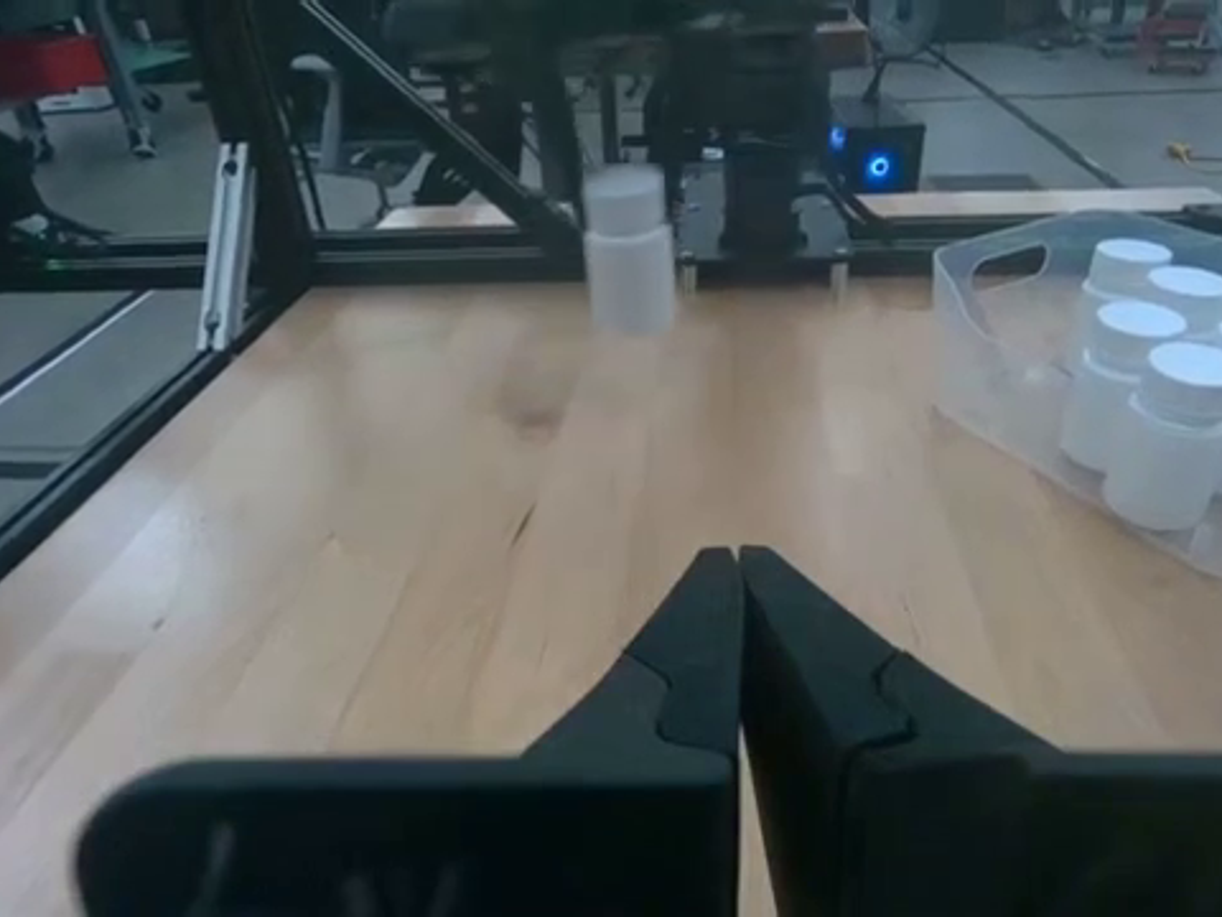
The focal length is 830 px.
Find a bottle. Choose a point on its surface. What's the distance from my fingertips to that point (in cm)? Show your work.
Where the fingertips would meet: pixel (743, 598), depth ≈ 10.9 cm
Bottle: pixel (1177, 429), depth ≈ 33.1 cm
Forward = object depth − fingertip depth = 33.1 − 10.9 = 22.2 cm
Right of the fingertips ≈ 19.6 cm
Down from the fingertips ≈ -2.9 cm
Straight-line distance = √(forward² + right² + down²) = √(22.2² + 19.6² + (-2.9)²) = 29.8 cm
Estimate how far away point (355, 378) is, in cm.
50.7
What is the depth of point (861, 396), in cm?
46.1
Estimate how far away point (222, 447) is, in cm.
45.0
